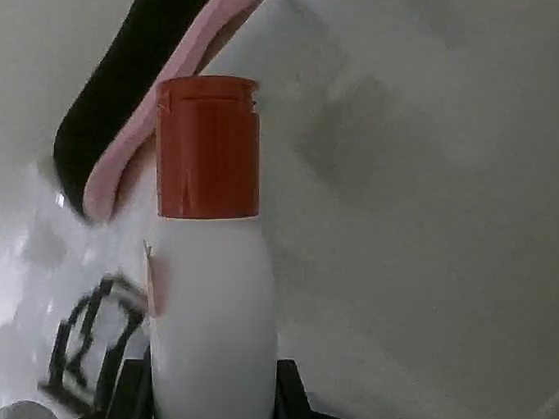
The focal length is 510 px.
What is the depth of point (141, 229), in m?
0.50
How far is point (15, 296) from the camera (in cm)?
74.8
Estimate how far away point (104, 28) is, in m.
0.65
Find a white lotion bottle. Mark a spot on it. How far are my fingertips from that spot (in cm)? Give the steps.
Where the fingertips would meet: pixel (214, 387), depth ≈ 12.9 cm
White lotion bottle: pixel (206, 255), depth ≈ 9.7 cm
Ahead = object depth - fingertip depth = 9.7 - 12.9 = -3.2 cm
Right of the fingertips ≈ -0.2 cm
Down from the fingertips ≈ -3.5 cm
Straight-line distance = sqrt(ahead^2 + right^2 + down^2) = sqrt((-3.2)^2 + (-0.2)^2 + (-3.5)^2) = 4.7 cm
